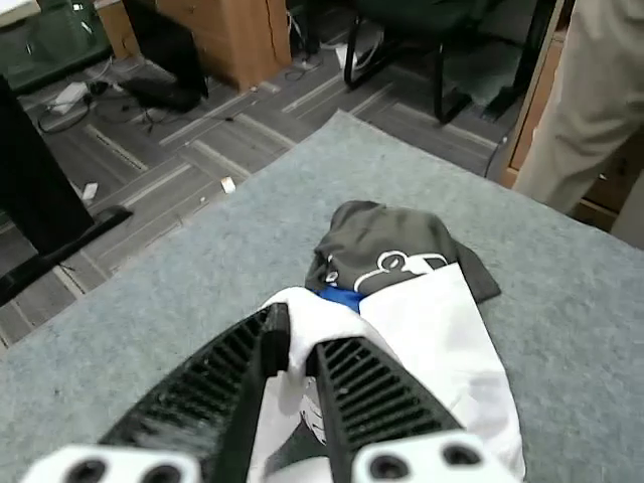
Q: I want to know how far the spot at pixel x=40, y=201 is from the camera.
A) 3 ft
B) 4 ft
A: B) 4 ft
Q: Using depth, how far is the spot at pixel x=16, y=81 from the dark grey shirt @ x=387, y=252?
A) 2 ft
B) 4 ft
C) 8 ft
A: C) 8 ft
